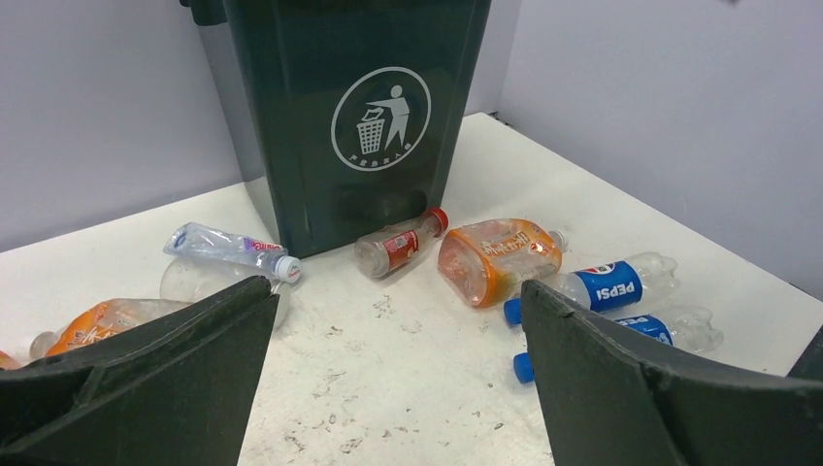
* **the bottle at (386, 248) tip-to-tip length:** 5.7 inches
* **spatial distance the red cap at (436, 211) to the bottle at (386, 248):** 4.9 inches
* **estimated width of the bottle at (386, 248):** 2.0 inches
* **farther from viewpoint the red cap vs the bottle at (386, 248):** the red cap
